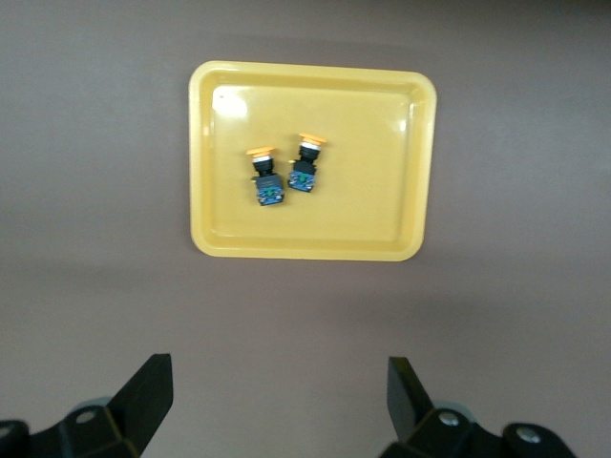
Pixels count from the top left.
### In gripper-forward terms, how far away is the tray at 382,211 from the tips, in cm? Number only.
40.2

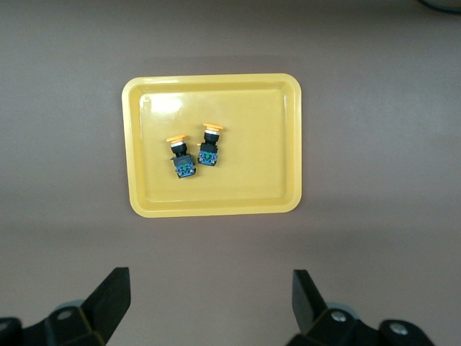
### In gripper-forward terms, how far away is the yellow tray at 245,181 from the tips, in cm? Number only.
40.6

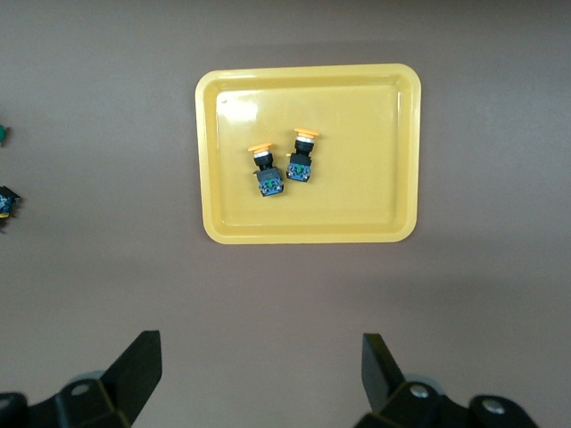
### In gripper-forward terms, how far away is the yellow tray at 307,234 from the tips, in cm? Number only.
38.8

